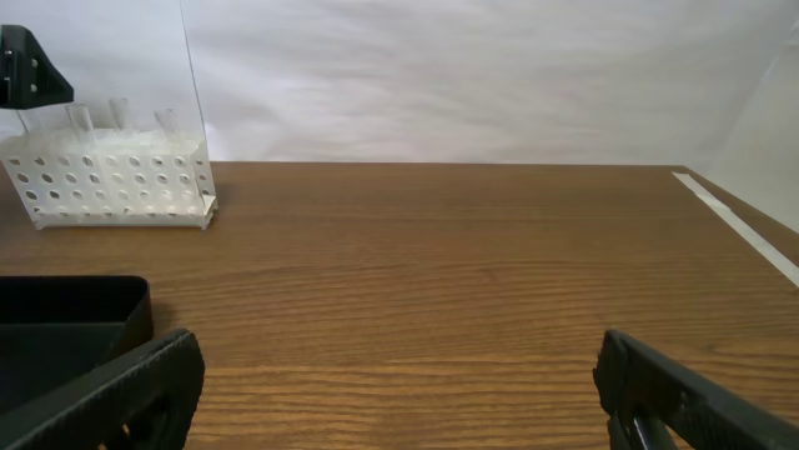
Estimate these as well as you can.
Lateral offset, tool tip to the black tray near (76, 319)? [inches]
10.5in left
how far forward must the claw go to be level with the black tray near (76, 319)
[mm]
around 143mm
